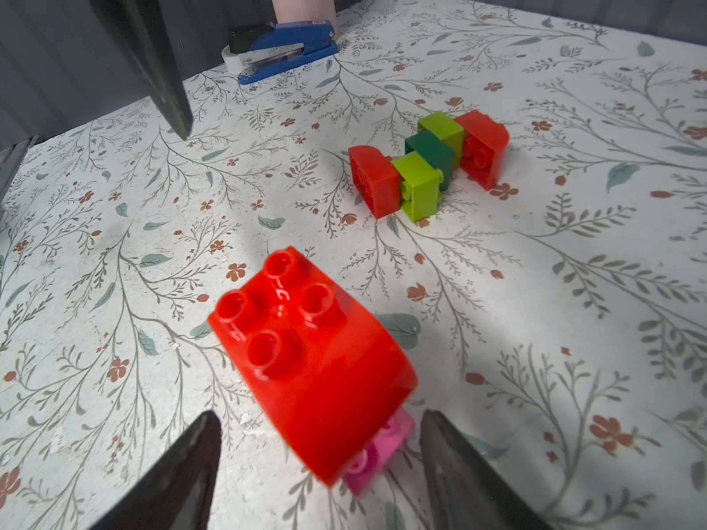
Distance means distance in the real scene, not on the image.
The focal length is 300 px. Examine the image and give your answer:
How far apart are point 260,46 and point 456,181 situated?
1.154ft

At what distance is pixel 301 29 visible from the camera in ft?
1.328

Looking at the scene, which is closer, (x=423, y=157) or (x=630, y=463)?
(x=630, y=463)

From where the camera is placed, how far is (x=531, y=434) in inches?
5.46

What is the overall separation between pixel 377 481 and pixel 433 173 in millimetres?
163

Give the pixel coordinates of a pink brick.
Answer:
[375,452]

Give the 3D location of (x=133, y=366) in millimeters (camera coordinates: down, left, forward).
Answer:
(62, 144, 181)

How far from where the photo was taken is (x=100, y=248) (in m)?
0.256

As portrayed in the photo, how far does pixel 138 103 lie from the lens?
467 millimetres

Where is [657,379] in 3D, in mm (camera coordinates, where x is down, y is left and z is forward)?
(47, -132, 146)

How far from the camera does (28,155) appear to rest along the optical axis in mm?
416

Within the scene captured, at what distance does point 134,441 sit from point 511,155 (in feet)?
1.022

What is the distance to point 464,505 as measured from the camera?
0.073 m

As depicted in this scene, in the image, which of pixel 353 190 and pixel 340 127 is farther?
pixel 340 127

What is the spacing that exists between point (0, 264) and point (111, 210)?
0.117m

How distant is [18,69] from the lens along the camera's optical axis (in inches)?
16.04

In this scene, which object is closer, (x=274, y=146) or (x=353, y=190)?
(x=353, y=190)

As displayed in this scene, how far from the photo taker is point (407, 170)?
0.204 meters
